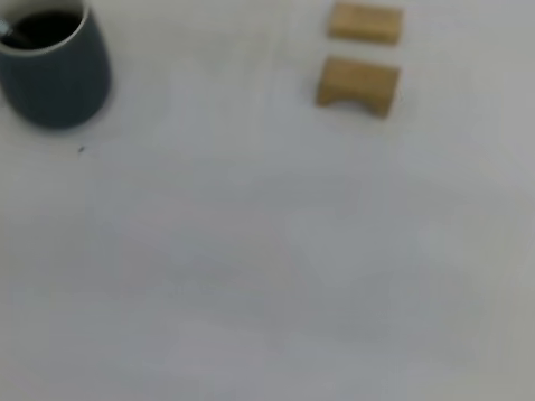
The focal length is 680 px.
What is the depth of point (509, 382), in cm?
47.2
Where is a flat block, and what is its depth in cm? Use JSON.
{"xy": [366, 22], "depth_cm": 59.8}
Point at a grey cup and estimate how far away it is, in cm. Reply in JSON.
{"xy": [49, 65], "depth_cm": 50.6}
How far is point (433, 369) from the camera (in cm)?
47.9
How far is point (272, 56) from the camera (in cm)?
60.1
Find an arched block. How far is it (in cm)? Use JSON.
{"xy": [356, 86], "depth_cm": 54.9}
